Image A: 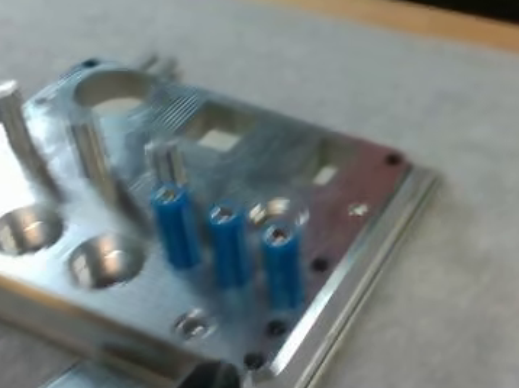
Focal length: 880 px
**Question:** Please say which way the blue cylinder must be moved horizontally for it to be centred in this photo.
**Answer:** right

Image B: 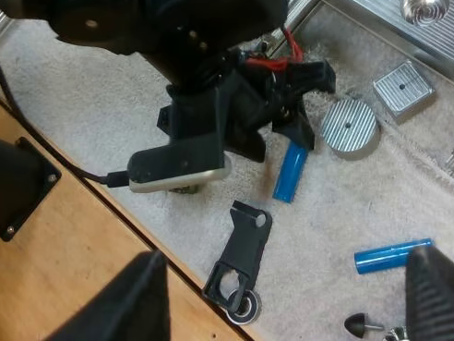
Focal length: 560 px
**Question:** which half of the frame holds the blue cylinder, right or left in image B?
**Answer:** right

